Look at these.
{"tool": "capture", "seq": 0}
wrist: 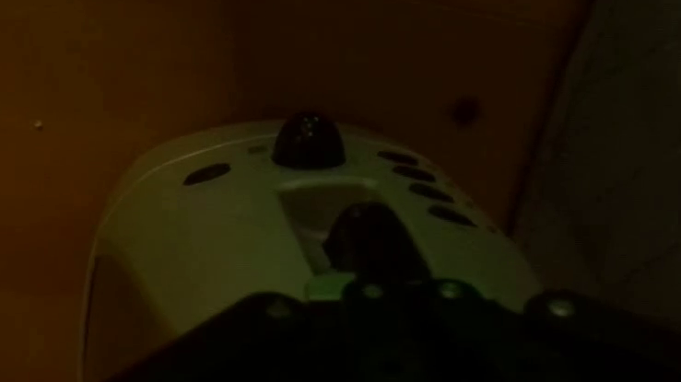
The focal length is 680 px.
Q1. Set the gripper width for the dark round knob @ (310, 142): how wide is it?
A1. 0.024 m.

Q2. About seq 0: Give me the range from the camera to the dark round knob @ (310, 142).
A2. 0.238 m.

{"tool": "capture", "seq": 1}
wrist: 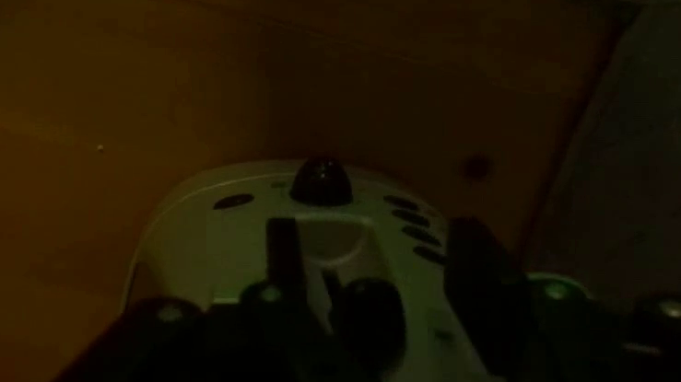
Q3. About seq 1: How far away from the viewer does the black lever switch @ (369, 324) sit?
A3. 0.203 m.

